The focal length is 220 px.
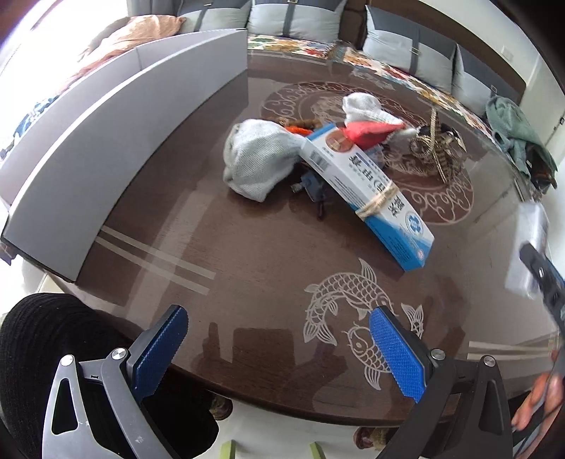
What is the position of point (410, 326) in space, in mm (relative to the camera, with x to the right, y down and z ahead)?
(113, 68, 149)

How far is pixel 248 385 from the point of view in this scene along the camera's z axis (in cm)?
12.7

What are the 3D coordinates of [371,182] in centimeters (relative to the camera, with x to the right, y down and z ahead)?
(7.6, -5.1, 15.7)

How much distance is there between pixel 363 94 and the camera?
0.222 m

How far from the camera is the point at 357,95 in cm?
22.2

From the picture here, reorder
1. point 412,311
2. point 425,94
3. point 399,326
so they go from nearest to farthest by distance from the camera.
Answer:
point 399,326 < point 412,311 < point 425,94

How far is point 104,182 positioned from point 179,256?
114mm

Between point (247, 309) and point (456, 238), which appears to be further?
point (456, 238)

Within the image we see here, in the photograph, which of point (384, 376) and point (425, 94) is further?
point (425, 94)

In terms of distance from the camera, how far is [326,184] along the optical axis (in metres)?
0.176

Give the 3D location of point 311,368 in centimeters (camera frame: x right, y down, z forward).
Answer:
(2.5, 8.7, 13.5)

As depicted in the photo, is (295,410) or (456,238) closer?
(295,410)

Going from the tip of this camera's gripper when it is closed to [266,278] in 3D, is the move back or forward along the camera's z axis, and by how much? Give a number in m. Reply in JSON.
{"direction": "forward", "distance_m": 0.032}

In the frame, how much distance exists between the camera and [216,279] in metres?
0.160

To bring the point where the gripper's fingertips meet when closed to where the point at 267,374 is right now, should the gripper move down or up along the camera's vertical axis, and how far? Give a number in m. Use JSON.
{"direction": "down", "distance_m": 0.054}

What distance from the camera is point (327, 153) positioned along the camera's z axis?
6.02 inches

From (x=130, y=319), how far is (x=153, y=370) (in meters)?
0.097

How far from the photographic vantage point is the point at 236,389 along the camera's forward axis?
126mm

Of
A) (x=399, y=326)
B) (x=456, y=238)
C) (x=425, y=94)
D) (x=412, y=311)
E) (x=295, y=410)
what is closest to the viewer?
(x=399, y=326)

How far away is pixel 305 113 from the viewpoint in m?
0.266

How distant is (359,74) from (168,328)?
62.2 cm

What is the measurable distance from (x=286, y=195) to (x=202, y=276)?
0.104 meters

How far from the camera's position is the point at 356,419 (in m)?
0.117

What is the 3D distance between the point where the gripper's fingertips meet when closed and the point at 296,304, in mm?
30

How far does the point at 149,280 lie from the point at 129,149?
0.141m

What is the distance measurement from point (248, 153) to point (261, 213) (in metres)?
0.053

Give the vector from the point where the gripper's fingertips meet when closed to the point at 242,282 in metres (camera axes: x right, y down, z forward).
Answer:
(-0.025, -0.007, 0.029)
